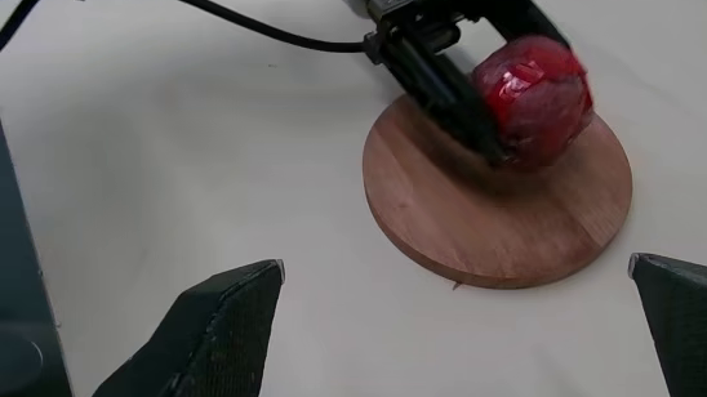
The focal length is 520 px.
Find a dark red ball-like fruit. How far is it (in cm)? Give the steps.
Position in the image: (532, 80)
Opposite edges: (514, 41), (561, 153)
Size in the image = sqrt((561 - 514)**2 + (153 - 41)**2) = 121 px
Actual size ~ 5.6 cm
Depth = focal length * actual size / size in the image = 520 * 5.6 / 121 = 24.1 cm
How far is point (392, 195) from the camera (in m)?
0.259
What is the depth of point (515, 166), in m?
0.250
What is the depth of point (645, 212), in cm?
26.9
